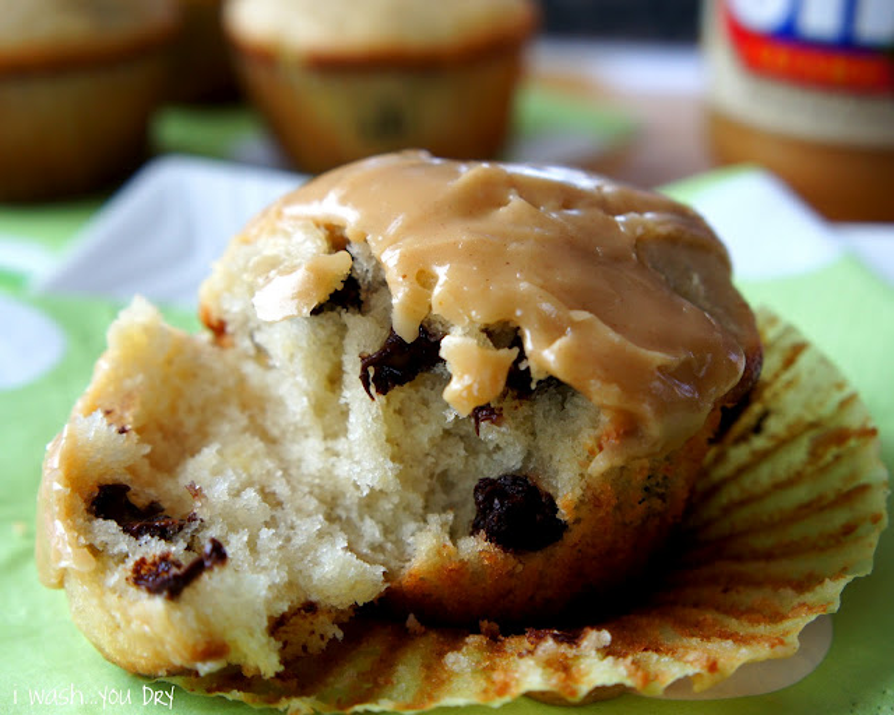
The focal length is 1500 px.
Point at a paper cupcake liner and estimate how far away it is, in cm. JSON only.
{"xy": [703, 587], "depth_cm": 18.4}
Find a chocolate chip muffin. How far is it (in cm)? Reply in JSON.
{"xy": [398, 415], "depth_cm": 17.6}
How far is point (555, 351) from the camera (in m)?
0.161
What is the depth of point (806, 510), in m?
0.194
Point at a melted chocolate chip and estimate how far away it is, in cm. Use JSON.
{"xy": [134, 514], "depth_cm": 17.1}
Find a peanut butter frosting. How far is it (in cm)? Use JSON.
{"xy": [542, 282], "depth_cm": 16.6}
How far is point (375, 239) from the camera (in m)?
0.173
